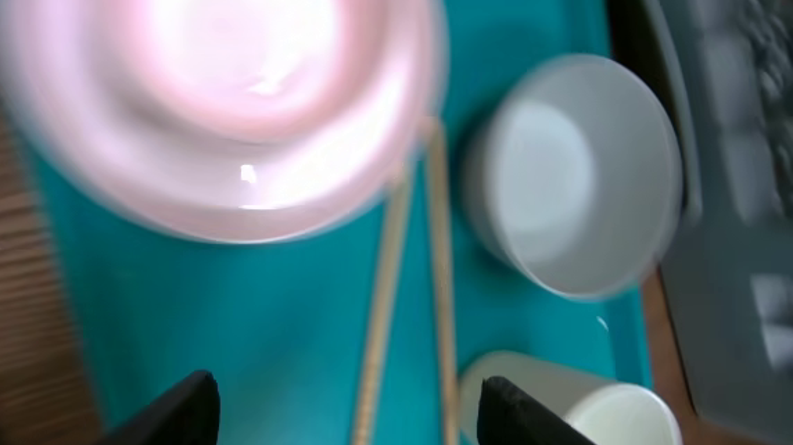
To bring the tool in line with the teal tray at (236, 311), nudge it left.
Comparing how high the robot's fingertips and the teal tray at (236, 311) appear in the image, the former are lower.
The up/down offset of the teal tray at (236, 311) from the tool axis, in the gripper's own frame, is 0.060 m down.
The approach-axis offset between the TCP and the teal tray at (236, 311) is 0.112 m.
